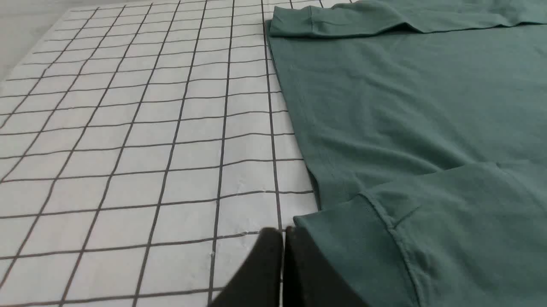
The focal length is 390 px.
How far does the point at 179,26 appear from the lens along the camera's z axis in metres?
0.587

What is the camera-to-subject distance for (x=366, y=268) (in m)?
0.249

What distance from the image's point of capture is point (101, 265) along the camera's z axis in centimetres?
26.6

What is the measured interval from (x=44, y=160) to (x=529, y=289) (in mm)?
396

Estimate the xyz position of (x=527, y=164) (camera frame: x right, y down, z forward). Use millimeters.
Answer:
(203, 5, 312)

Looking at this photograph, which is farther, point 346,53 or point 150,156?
point 346,53

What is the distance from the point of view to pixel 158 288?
9.82 inches

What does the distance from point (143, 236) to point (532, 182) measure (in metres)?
0.298

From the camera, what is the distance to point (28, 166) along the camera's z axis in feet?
1.159

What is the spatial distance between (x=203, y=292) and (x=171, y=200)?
0.090 metres

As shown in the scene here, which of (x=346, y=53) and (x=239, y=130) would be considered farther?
(x=346, y=53)

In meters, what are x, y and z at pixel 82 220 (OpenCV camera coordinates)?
(-0.148, 0.048, 0.299)

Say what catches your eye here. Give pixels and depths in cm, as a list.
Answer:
- sheet [127, 149]: 36.3 cm

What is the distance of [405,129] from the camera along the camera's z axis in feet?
1.172

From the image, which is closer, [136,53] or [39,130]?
[39,130]

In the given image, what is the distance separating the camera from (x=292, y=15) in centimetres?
55.8

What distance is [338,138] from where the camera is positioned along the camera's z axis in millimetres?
354

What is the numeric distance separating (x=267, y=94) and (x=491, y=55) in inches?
10.43
